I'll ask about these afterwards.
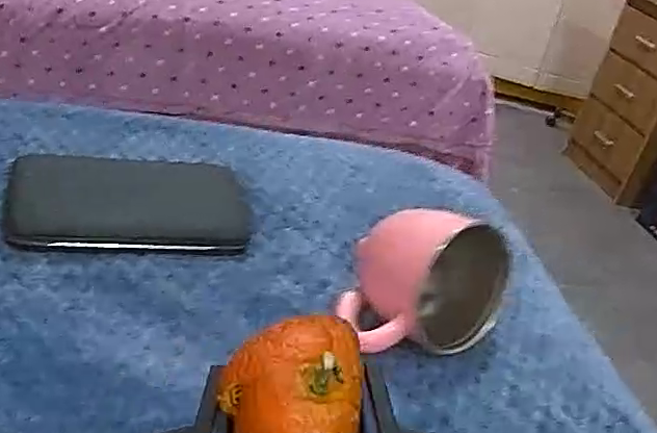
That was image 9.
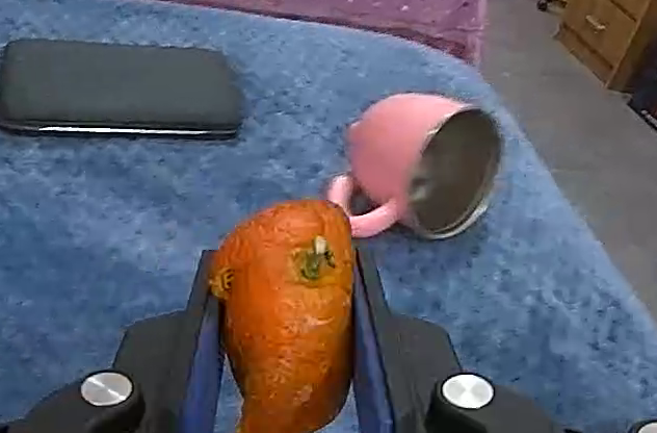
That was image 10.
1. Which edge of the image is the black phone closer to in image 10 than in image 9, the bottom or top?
top
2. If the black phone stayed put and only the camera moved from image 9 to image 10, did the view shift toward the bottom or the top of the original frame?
the bottom
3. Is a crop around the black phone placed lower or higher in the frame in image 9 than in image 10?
lower
